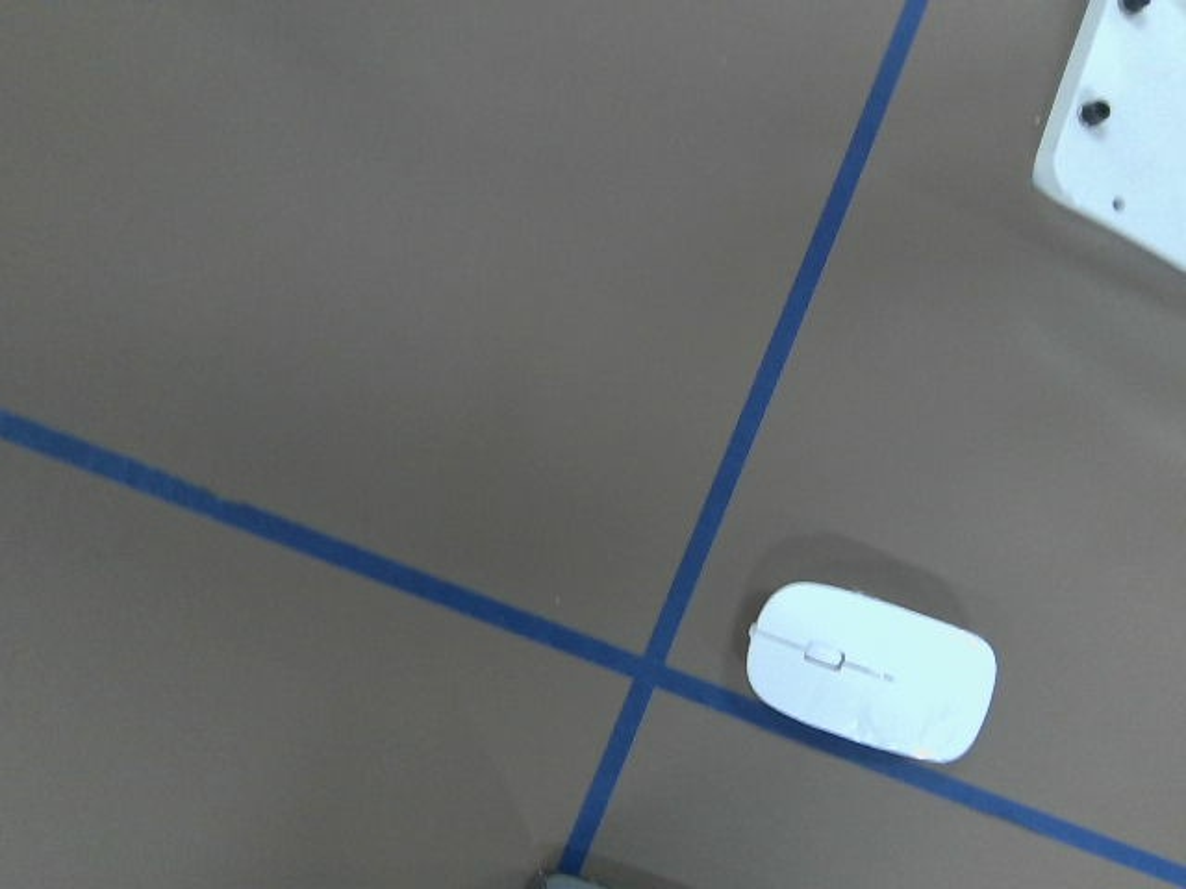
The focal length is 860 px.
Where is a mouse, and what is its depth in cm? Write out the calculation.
Location: (855, 665)
Edge pixels: (750, 629), (986, 712)
Size in the image = √((986 − 750)² + (712 − 629)²) = 250 px
Actual size ≈ 11.1 cm
Distance from the camera = focal length × actual size ÷ size in the image = 860 × 11.1 ÷ 250 = 38.2 cm
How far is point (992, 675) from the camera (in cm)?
37.1
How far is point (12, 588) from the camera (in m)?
0.31
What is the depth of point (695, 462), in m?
0.36
